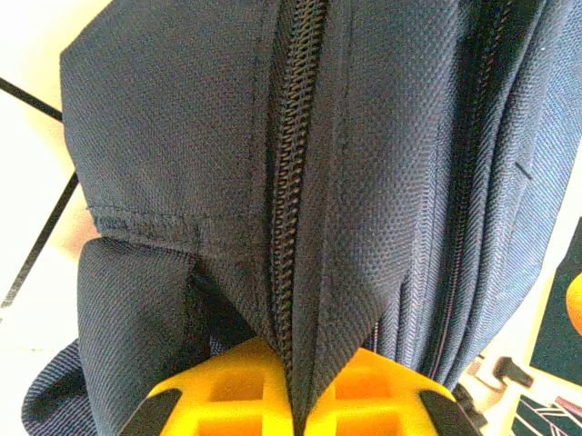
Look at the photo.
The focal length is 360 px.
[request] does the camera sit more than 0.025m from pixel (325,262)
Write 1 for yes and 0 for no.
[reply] 1
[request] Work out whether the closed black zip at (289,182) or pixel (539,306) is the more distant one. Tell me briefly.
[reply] pixel (539,306)
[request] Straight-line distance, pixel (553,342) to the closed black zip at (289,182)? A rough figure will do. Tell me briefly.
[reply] Around 0.80m.
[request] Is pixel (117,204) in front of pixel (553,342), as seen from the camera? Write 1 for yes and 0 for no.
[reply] 1
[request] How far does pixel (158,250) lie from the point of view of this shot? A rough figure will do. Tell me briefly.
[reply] About 0.08m from the camera.
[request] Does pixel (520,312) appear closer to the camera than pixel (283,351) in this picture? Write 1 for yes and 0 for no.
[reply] 0
